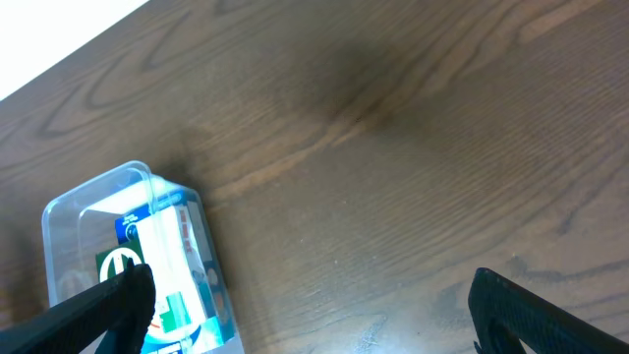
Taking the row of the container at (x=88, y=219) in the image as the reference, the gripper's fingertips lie below it.
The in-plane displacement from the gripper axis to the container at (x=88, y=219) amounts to 24.8 cm to the left and 11.8 cm down.
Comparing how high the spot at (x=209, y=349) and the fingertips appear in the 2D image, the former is lower.
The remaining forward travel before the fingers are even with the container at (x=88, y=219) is 22.4 cm.
